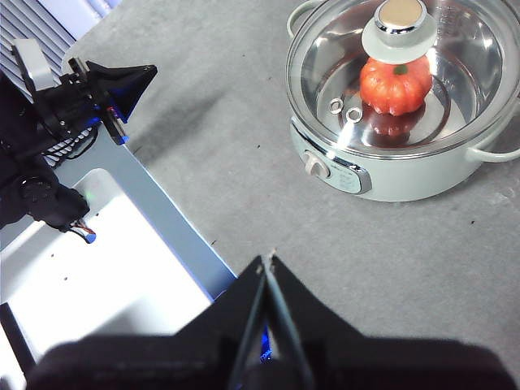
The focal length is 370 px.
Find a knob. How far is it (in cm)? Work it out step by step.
Pixel: (314, 166)
Opposite edges: (303, 155), (325, 177)
Size in pixels = sqrt((325 - 303)**2 + (177 - 155)**2) = 31 px
Real size ~ 3.7 cm
Depth = focal length * real size / size in pixels = 370 * 3.7 / 31 = 44.2 cm
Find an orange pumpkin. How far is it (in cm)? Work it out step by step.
Pixel: (394, 89)
Opposite edges: (360, 87), (430, 85)
Size in pixels = sqrt((430 - 360)**2 + (87 - 85)**2) = 70 px
Real size ~ 7.7 cm
Depth = focal length * real size / size in pixels = 370 * 7.7 / 70 = 40.7 cm
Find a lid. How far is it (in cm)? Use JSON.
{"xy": [474, 57], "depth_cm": 41.8}
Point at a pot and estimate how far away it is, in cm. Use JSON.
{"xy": [425, 152], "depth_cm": 34.1}
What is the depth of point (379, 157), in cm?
35.2
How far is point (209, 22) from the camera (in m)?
0.671
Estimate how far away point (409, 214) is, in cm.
45.6
